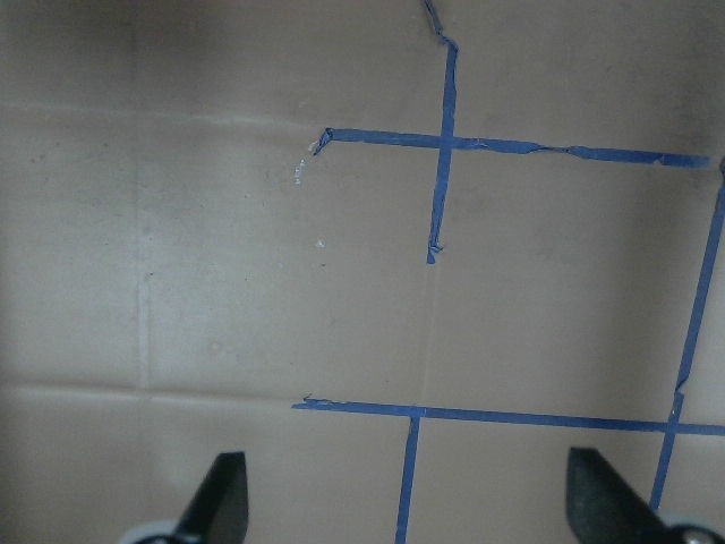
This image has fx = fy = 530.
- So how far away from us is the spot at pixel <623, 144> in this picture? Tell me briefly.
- Around 43.4 centimetres.
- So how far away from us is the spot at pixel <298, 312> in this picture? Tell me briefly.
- Around 46.3 centimetres.
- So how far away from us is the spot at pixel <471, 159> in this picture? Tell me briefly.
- Around 43.6 centimetres.
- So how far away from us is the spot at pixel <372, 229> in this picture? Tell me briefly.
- Around 44.8 centimetres.
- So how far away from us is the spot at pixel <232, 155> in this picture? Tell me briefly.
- Around 43.4 centimetres.
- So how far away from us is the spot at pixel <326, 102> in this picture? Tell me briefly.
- Around 42.6 centimetres.
